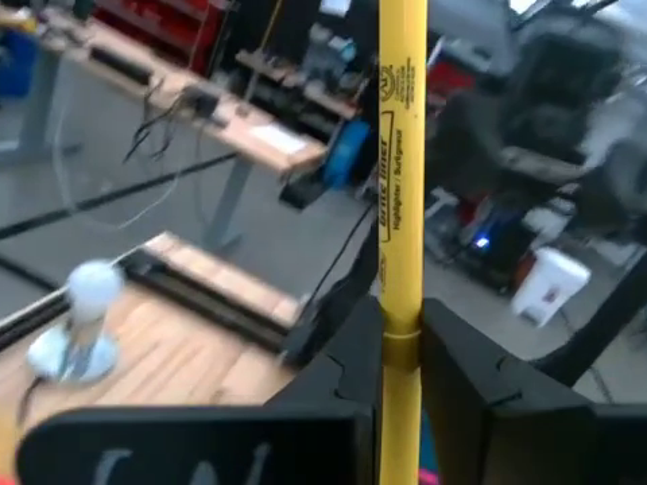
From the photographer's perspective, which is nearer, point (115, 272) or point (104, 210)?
point (115, 272)

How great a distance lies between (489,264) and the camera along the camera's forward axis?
4.047 m

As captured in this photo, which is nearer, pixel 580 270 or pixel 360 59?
pixel 580 270

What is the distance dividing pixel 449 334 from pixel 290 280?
8.851 ft

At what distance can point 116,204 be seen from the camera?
8.665 feet

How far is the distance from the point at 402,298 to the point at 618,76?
0.853 ft

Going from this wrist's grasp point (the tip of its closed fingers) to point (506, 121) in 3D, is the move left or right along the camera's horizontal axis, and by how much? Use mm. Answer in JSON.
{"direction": "right", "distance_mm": 91}

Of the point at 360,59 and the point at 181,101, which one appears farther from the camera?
the point at 360,59

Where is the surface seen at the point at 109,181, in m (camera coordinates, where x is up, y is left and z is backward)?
(0.380, 1.315, -2.827)

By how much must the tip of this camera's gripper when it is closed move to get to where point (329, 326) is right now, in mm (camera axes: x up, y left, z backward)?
(-120, 9, -619)

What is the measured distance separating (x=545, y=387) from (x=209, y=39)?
5038mm

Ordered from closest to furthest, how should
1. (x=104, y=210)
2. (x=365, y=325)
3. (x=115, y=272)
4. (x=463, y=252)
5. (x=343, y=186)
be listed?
(x=365, y=325) → (x=115, y=272) → (x=104, y=210) → (x=463, y=252) → (x=343, y=186)

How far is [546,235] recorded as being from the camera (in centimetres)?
381.1

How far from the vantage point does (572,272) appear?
349.7 cm

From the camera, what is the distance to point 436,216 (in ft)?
13.469

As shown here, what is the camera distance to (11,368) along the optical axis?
1.810ft

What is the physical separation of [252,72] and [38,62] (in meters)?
2.052

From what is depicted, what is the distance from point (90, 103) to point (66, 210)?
5.695ft

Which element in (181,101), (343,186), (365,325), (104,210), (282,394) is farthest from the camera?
(343,186)

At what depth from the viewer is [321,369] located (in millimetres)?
69

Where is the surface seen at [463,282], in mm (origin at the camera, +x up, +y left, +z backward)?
(-372, -1307, -3975)

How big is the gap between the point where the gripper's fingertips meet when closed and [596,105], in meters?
0.242

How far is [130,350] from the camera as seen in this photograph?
650mm

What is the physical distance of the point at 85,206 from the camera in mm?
2484

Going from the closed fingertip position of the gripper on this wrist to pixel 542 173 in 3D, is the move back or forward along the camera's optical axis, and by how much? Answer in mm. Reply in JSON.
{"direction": "forward", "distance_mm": 155}

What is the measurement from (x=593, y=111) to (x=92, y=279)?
541 mm

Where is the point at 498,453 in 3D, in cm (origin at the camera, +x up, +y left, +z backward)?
(-2.8, -2.3, -5.5)
